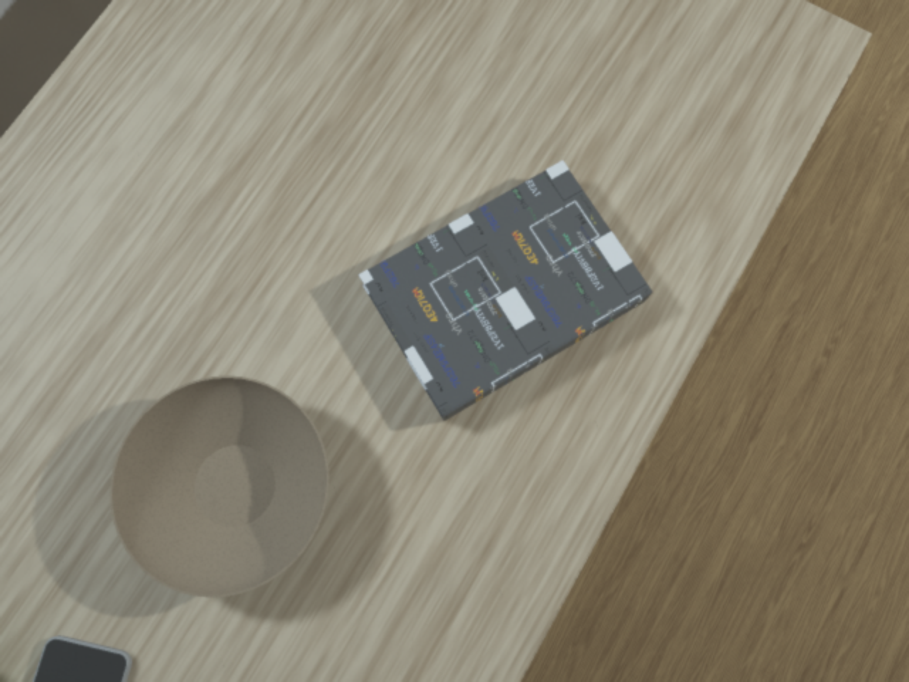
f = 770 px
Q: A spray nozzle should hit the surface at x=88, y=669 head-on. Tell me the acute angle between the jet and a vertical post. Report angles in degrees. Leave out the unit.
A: 0
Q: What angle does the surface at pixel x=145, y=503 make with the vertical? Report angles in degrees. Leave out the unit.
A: 50
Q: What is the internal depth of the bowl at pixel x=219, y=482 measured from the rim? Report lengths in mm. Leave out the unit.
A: 46
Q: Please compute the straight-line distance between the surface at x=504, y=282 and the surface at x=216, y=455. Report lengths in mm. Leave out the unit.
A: 299
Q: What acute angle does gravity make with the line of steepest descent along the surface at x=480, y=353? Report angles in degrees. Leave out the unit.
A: 90
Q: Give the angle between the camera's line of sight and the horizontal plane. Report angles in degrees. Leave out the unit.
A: 77
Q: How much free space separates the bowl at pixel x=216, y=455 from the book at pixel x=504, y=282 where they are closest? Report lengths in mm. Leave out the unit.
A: 98
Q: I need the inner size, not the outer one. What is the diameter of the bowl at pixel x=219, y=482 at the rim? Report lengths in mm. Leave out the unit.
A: 175
